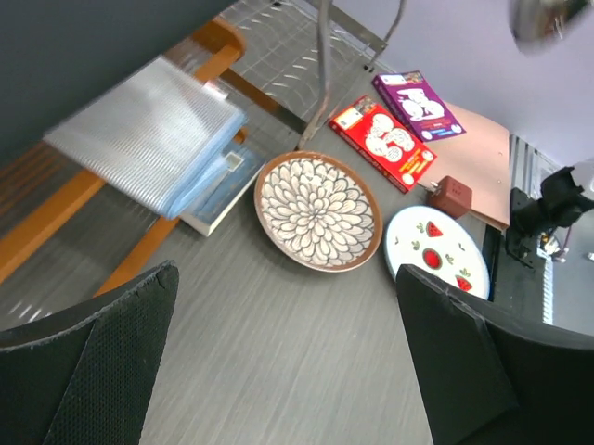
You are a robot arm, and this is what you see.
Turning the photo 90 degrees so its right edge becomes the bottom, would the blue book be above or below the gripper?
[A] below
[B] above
B
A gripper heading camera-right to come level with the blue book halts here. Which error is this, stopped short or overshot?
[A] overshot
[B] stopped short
A
